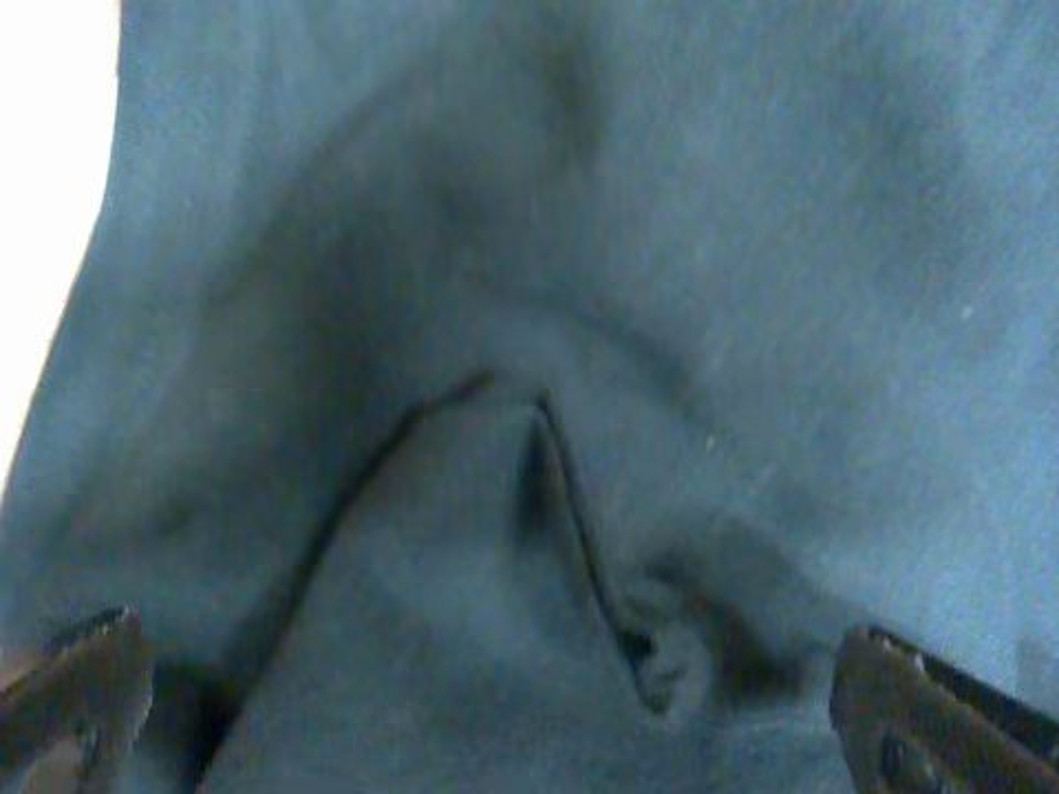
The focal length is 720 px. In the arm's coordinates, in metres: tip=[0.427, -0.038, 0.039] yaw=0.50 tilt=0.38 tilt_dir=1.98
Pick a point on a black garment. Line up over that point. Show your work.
Black garment: pixel (751, 252)
Going straight down, the gripper lands at: (484, 572)
Error right in the picture ≈ 0.048 m
Error up in the picture ≈ 0.058 m
Picture right, in the arm's axes = (cos(yaw), sin(yaw)) = (cos(0.50), sin(0.50)) = (0.878, 0.479)
Picture up, in the arm's axes = (-sin(yaw), cos(yaw)) = (-0.479, 0.878)
Move = error right × picture right + error up × picture up = 0.048 × (0.878, 0.479) + 0.058 × (-0.479, 0.878) = (0.014, 0.074) m
Goal = tip + move = (0.427, -0.038) + (0.014, 0.074) = (0.441, 0.036) m
Length of the move = √(0.014² + 0.074²) = 0.075 m
Lined up to begin with (within 0.02 m)? 0.075 ≥ 0.02, so no
